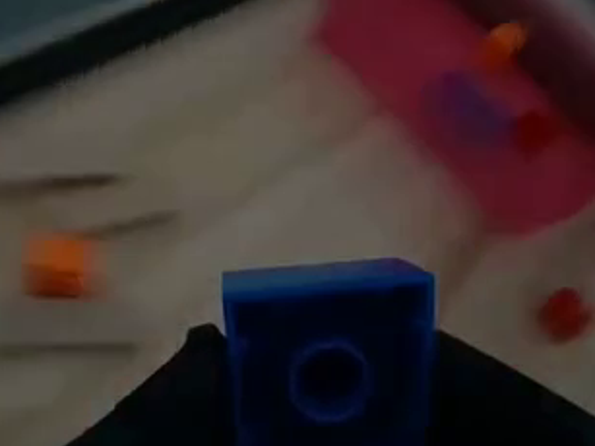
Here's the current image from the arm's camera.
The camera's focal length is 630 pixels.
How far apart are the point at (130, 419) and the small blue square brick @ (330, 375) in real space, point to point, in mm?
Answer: Estimated: 36 mm.
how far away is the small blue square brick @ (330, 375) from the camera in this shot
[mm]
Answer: It's about 97 mm away.
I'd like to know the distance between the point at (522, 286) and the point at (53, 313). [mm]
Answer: About 329 mm.
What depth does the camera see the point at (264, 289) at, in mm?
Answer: 94 mm.
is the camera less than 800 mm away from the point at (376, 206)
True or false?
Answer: True
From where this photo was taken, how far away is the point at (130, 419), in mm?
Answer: 70 mm or so.
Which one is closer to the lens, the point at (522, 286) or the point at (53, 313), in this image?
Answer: The point at (53, 313) is nearer the lens.
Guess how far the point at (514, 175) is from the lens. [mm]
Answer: Depth: 452 mm.
